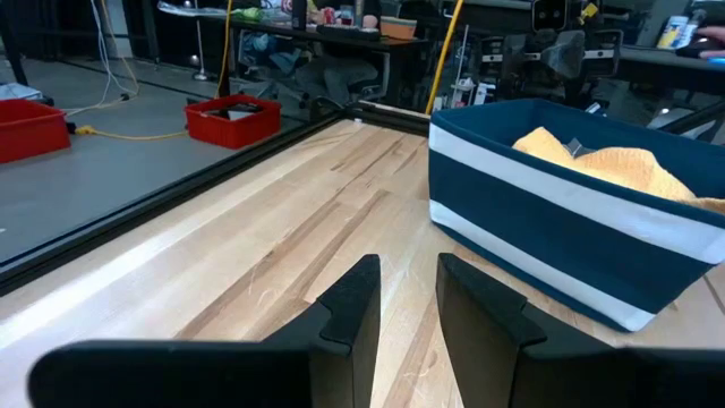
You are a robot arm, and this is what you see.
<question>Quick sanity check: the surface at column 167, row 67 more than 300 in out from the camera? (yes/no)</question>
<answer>no</answer>
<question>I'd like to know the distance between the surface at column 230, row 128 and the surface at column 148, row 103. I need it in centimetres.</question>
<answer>120.4 cm</answer>
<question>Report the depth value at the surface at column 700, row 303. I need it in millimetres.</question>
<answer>357 mm</answer>
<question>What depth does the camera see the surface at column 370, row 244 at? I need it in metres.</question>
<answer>0.395 m</answer>
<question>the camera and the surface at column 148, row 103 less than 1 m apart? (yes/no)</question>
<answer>no</answer>
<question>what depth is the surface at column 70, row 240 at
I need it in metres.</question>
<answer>0.335 m</answer>
